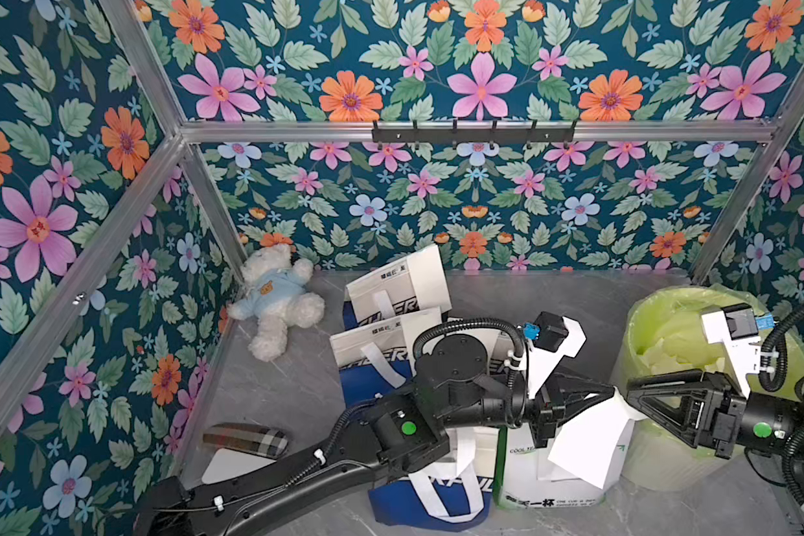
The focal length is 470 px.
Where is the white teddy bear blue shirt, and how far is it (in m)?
(278, 299), 1.071 m
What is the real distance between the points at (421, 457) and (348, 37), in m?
0.733
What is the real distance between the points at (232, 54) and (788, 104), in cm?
103.9
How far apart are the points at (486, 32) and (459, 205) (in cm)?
37.4
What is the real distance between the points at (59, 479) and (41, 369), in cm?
19.0
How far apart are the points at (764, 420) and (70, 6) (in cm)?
106.3
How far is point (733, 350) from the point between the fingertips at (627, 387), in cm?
11.0
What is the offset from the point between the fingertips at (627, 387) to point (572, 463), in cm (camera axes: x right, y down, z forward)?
-5.1, 9.4, 3.6
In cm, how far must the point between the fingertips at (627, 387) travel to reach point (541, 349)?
11.5
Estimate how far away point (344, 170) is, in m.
1.038
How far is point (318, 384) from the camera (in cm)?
102.8
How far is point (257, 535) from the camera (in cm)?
44.2
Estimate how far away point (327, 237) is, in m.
1.179
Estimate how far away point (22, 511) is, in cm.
63.3
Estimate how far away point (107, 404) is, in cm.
79.5
